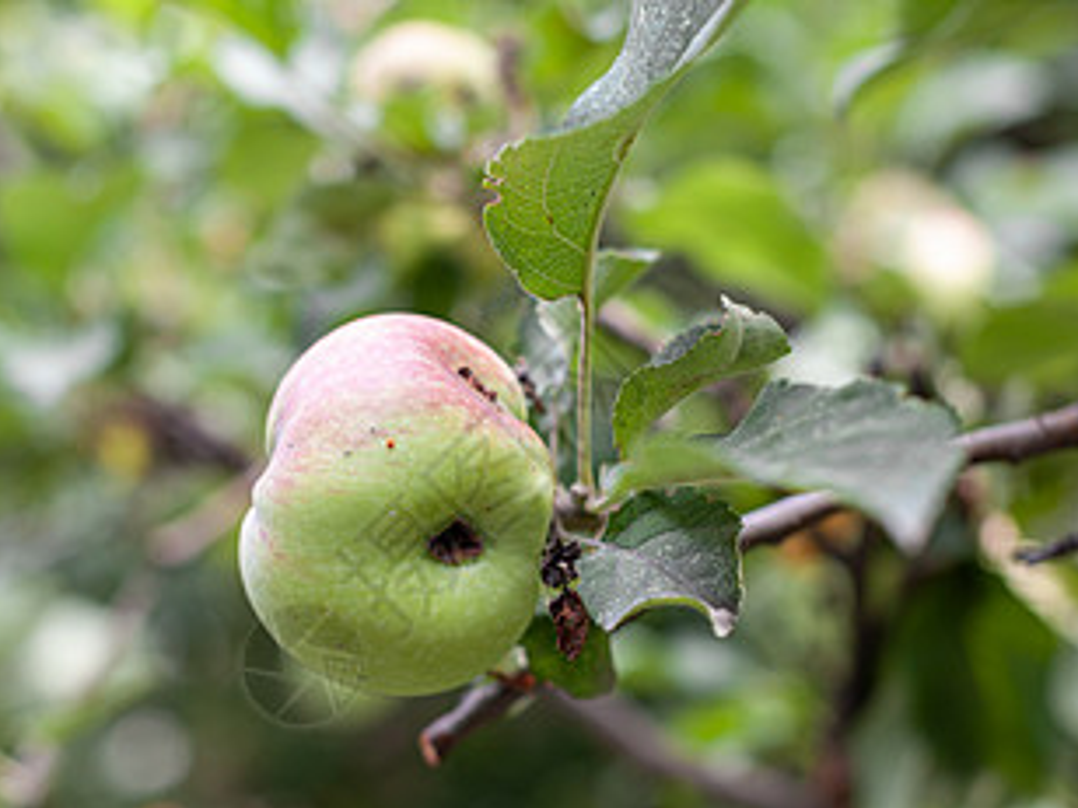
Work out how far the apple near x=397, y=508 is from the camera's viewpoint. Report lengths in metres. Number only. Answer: 0.320
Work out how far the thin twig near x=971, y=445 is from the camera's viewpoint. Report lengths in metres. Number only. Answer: 0.338
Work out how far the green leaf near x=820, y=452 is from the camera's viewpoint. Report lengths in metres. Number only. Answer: 0.289
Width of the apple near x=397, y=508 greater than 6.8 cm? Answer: No.
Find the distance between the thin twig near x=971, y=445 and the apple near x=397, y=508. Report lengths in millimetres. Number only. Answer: 103
